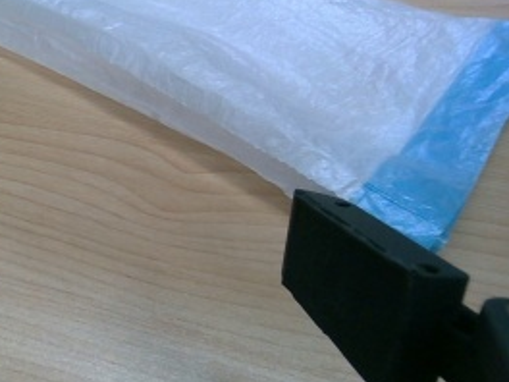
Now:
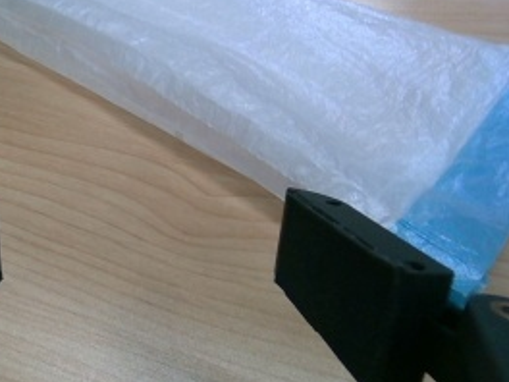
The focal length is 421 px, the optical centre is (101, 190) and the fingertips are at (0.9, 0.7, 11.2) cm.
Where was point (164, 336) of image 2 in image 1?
[147, 307]
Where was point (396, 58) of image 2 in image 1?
[364, 35]
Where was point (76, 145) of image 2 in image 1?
[55, 132]
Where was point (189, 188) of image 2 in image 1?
[166, 166]
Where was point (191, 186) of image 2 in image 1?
[168, 164]
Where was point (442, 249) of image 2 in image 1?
[405, 209]
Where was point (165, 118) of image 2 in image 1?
[142, 100]
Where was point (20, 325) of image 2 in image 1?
[5, 303]
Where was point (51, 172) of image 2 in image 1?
[31, 159]
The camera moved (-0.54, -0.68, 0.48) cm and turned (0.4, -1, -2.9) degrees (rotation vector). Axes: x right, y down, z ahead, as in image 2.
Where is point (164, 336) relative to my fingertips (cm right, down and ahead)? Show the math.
In image 1: (147, 307)
Lens distortion: small
With the camera's turn undone = (147, 307) rotated by (-0.4, 1, 2.9) degrees = (148, 313)
Disparity in y = 313 - 336 = -23 px
Pixels from centre = 313 - 190 = 123 px
Depth = (focal length * move down - pixels from centre * move ahead) / disparity = (421 * (-0.68) - 123 * 0.48) / (-23) = (-286.28 - 59.04) / (-23) = -345.32 / (-23) = 15.0 cm
Right of the camera = (x - centre x) * depth / focal length = (164 - 101) * 15.0 / 421 = 2.2 cm
Down from the camera = (y - centre y) * depth / focal length = (336 - 190) * 15.0 / 421 = 5.2 cm
Offset = (right, down, depth) - fingertips = (2.2, 5.2, 15.0) - (0.9, 0.7, 11.2) = (1.3, 4.5, 3.8) cm
Would the fingertips close on that exact spot? no
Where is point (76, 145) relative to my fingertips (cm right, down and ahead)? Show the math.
In image 1: (55, 132)
Lens distortion: small
With the camera's turn undone = (55, 132) rotated by (-0.4, 1, 2.9) degrees = (65, 133)
Disparity in y = 133 - 145 = -12 px
Pixels from centre = 133 - 190 = -57 px
Depth = (focal length * move down - pixels from centre * move ahead) / disparity = (421 * (-0.68) - (-57) * 0.48) / (-12) = (-286.28 - (-27.36)) / (-12) = -258.92 / (-12) = 21.6 cm
Right of the camera = (x - centre x) * depth / focal length = (76 - 101) * 21.6 / 421 = -1.3 cm
Down from the camera = (y - centre y) * depth / focal length = (145 - 190) * 21.6 / 421 = -2.3 cm
Offset = (right, down, depth) - fingertips = (-1.3, -2.3, 21.6) - (0.9, 0.7, 11.2) = (-2.2, -3.0, 10.4) cm
Would the fingertips close on that exact spot? no
